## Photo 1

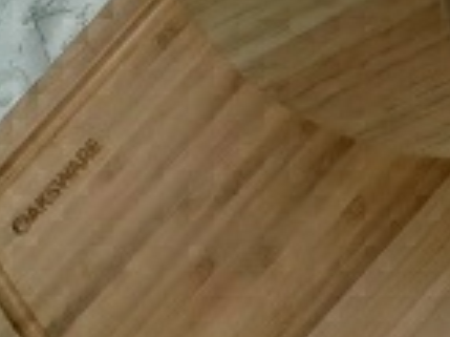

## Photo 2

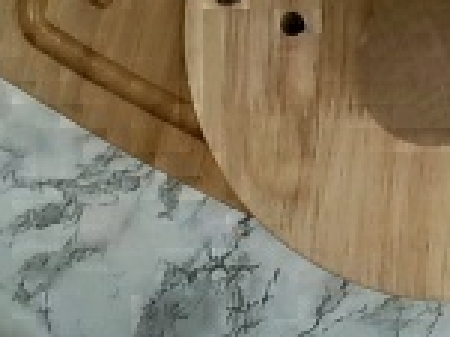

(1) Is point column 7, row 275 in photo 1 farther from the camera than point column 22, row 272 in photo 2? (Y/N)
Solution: Y
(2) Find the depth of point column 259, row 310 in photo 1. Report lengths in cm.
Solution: 37.0 cm
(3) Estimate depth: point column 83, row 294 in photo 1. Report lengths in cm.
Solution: 39.4 cm
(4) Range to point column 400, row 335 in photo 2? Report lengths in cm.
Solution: 30.5 cm
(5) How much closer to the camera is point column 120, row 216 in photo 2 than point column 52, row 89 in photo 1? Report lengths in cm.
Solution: 9.9 cm
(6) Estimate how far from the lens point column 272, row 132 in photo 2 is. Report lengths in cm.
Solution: 24.6 cm
